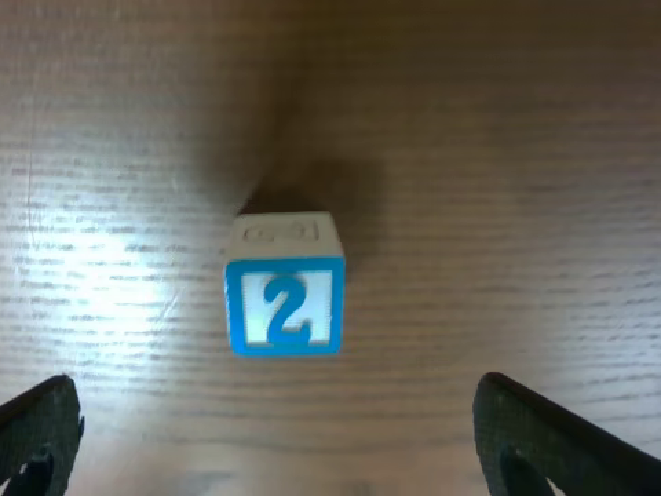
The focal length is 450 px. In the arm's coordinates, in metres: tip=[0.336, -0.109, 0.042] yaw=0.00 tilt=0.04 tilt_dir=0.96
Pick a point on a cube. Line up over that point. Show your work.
Cube: pixel (284, 269)
Going straight down, the gripper lands at: (267, 340)
Gap right in the image ≈ 0.003 m
Gap up in the image ≈ 0.022 m
Image right, in the arm's axes = (cos(yaw), sin(yaw)) = (cos(0.00), sin(0.00)) = (1.000, 0.000)
Image up, in the arm's axes = (-sin(yaw), cos(yaw)) = (0.000, 1.000)
Move = gap right * image right + gap up * image up = 0.003 * (1.000, 0.000) + 0.022 * (0.000, 1.000) = (0.003, 0.022) m
New position = tip + move = (0.336, -0.109) + (0.003, 0.022) = (0.339, -0.087) m
Distance to move = sqrt(0.003^2 + 0.022^2) = 0.022 m
Already lined up (within 0.02 m)? 0.022 >= 0.02, so no
